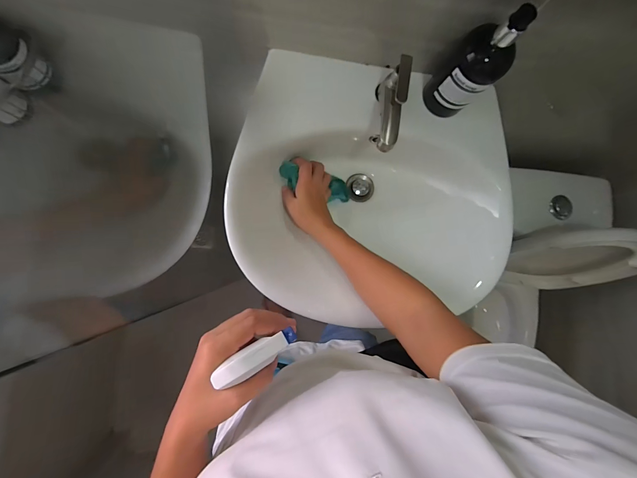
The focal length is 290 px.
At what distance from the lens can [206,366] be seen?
0.284 meters

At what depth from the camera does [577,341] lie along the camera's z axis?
1.375 meters

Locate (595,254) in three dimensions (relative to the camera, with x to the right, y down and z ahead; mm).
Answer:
(730, 40, 771)

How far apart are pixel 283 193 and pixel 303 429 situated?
38.2 cm

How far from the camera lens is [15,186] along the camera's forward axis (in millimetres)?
621

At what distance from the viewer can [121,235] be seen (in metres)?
0.567

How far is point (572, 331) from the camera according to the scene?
1385 mm

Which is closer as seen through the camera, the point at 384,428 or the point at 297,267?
the point at 384,428

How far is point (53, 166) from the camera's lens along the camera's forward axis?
2.253 feet

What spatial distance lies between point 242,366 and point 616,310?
1618mm

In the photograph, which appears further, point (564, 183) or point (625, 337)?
point (625, 337)

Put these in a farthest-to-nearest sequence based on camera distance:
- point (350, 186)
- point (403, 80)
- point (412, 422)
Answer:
point (350, 186) → point (403, 80) → point (412, 422)

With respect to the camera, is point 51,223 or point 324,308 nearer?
point 324,308

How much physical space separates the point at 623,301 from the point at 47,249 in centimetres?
194.8

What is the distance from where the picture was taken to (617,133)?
982 mm

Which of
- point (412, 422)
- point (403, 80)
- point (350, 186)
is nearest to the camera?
point (412, 422)

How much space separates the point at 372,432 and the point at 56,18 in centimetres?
69.7

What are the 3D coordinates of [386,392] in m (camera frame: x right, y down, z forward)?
(0.055, 0.126, 0.239)

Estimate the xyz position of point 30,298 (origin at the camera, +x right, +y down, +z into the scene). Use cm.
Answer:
(-65.9, 13.6, 66.9)

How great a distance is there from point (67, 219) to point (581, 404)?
0.969m

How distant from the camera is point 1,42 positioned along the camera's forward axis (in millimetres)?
447

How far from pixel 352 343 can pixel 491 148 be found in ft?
1.329

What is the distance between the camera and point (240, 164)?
18.63 inches
